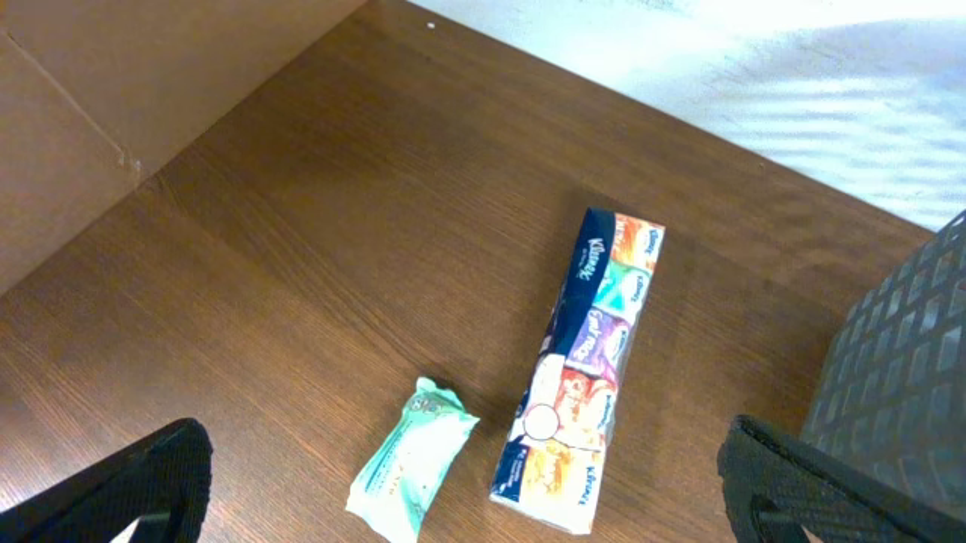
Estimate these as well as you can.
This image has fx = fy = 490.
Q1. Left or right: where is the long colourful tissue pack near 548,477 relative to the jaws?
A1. Right

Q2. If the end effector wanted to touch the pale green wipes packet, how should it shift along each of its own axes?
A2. 0.066 m to the left, 0.234 m down, 0.193 m forward

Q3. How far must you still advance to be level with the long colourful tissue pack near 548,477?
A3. 0.179 m

